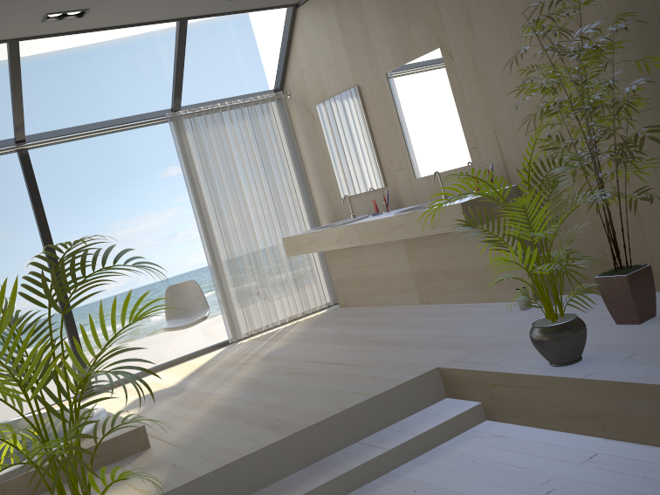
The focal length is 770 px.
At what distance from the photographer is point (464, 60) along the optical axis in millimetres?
5317

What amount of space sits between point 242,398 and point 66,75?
43.5ft

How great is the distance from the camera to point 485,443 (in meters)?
3.73

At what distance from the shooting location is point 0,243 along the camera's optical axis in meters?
15.4

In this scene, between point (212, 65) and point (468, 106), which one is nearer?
point (468, 106)

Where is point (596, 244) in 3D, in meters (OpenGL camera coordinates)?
(1.64, 0.03, -4.86)

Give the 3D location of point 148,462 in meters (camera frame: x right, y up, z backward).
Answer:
(-0.91, -1.08, -3.94)

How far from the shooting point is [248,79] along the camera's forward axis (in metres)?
17.2

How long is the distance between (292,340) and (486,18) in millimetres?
2879

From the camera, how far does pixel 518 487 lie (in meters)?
3.19

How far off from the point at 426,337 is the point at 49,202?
1273 centimetres

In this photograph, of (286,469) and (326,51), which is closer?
(286,469)

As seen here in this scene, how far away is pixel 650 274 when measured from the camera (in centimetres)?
407

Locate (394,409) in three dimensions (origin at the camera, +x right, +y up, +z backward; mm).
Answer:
(328, -833, -4075)

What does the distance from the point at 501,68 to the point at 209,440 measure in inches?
117

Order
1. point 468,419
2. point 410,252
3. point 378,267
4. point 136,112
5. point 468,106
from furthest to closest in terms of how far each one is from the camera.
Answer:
1. point 136,112
2. point 378,267
3. point 410,252
4. point 468,106
5. point 468,419

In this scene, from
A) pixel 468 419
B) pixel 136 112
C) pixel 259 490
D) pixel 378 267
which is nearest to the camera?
pixel 259 490

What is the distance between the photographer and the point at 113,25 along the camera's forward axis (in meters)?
5.81

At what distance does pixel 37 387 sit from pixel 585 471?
2.11 metres

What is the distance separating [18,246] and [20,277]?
24.6 inches

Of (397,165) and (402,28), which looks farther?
(397,165)

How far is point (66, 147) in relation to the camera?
16064 millimetres

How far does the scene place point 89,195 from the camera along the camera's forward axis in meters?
16.2
